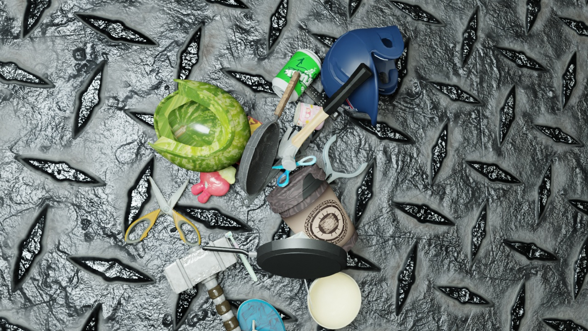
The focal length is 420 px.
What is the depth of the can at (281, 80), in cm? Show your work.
Opposite edges: (315, 53), (278, 96)
Real span parallel to the image plane ≈ 15.9 cm
Apparent span = √((315 - 278)² + (96 - 53)²) = 57 px
Depth = focal length · real span / apparent span = 420 · 15.9 / 57 = 117.2 cm
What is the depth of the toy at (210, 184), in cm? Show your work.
Opposite edges: (191, 190), (236, 171)
Real span parallel to the image plane ≈ 13.2 cm
Apparent span = √((236 - 191)² + (190 - 171)²) = 49 px
Depth = focal length · real span / apparent span = 420 · 13.2 / 49 = 113.1 cm
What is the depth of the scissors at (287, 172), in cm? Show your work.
Opposite edges: (272, 168), (315, 156)
Real span parallel to the image plane ≈ 12.0 cm
Apparent span = √((315 - 272)² + (168 - 156)²) = 45 px
Depth = focal length · real span / apparent span = 420 · 12.0 / 45 = 112.0 cm
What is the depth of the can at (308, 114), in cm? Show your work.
Opposite edges: (294, 114), (324, 120)
Real span parallel to the image plane ≈ 8.6 cm
Apparent span = √((324 - 294)² + (120 - 114)²) = 31 px
Depth = focal length · real span / apparent span = 420 · 8.6 / 31 = 116.5 cm
